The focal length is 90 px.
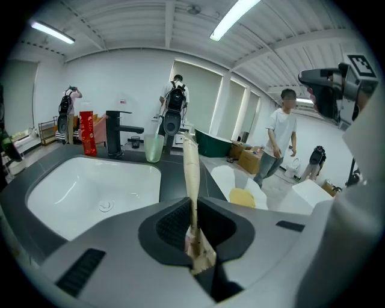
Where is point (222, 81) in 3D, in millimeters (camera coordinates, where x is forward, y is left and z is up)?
(2443, -933, 2363)

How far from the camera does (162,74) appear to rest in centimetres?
193.2

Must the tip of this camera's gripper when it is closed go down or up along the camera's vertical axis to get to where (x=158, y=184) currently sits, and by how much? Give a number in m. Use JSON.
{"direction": "down", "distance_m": 0.039}

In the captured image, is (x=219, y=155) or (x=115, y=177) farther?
(x=219, y=155)

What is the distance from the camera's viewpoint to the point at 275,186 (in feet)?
6.02

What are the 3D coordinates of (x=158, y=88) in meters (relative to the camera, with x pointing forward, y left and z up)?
(2.067, 0.934, 1.759)

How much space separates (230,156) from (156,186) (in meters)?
2.87

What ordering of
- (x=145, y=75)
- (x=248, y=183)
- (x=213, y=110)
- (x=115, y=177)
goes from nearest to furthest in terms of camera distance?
1. (x=115, y=177)
2. (x=248, y=183)
3. (x=145, y=75)
4. (x=213, y=110)

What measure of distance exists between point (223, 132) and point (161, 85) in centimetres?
252.0

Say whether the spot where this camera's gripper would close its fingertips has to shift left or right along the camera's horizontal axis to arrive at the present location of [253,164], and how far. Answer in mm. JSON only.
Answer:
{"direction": "right", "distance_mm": 1518}

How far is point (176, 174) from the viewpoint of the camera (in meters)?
0.31

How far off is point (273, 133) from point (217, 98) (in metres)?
2.40

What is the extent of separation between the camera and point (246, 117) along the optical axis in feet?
10.34

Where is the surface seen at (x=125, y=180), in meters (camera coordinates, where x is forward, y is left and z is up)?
(0.235, 0.206, -0.081)

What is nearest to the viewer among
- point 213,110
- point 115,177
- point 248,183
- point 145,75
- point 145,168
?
point 115,177

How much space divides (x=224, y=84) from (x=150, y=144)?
328.1cm

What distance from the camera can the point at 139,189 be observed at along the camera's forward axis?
22.3cm

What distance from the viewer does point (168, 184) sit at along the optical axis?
0.852 ft

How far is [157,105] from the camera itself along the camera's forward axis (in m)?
2.24

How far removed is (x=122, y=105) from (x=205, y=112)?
236.9 cm

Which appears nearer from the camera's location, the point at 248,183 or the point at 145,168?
the point at 145,168

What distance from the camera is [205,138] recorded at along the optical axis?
2.28 metres

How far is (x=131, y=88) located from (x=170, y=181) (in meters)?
2.88

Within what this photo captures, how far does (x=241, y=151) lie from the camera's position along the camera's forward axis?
2.63 meters

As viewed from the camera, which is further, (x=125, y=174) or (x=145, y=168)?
(x=145, y=168)

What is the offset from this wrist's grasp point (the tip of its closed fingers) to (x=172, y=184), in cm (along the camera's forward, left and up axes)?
(15.2, 7.2, -4.1)

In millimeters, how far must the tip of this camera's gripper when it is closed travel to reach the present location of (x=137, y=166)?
284
